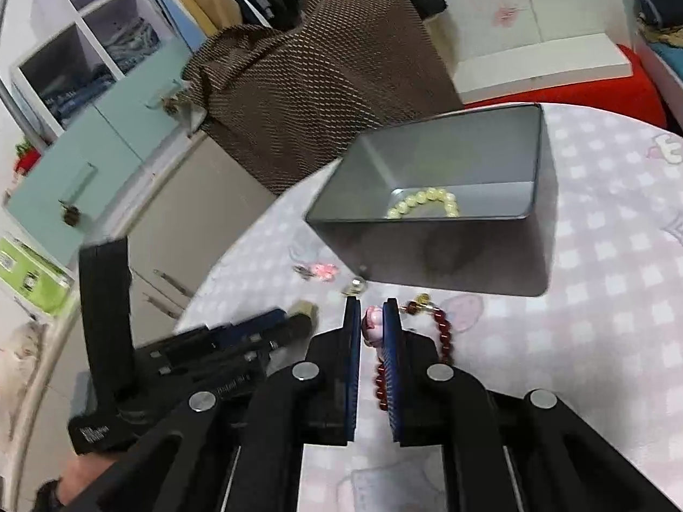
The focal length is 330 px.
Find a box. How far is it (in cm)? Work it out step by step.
Location: (491, 156)
Edge pixels: (425, 287), (437, 117)
Span in the image = √((437 - 425)² + (287 - 117)²) = 170 px
True span ≈ 11.4 cm
Distance from the camera = focal length × true span / span in the image = 330 × 11.4 / 170 = 22.1 cm
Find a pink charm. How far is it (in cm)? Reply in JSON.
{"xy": [374, 317], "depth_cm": 12.5}
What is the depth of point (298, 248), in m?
0.318
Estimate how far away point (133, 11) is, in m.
0.739
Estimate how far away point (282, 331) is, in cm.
20.6
